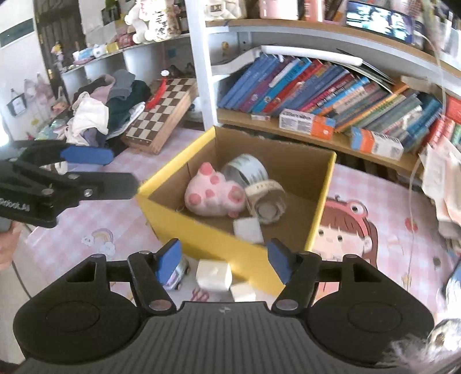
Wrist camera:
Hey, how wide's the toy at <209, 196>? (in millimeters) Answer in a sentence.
The true width of the toy at <209, 196> is 99 mm.
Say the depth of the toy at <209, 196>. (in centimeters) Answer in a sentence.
The camera sees the toy at <209, 196> at a depth of 35 cm.
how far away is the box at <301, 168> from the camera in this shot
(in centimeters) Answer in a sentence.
From the viewpoint of this photo, the box at <301, 168> is 36 cm away.
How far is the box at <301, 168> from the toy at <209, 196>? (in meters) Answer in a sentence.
The straight-line distance between the box at <301, 168> and the toy at <209, 196> is 0.17 m.
